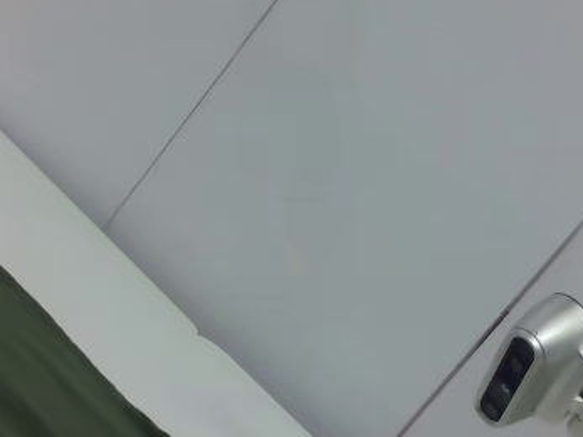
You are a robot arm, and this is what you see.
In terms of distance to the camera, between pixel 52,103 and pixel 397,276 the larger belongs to pixel 52,103.
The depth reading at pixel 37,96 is 112 cm.
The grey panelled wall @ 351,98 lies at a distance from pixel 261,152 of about 10 cm.
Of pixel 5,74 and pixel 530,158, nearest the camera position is pixel 530,158.
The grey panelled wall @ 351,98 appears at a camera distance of 99 cm.
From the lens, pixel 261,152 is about 102 cm away.
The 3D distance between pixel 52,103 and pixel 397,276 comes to 43 cm.
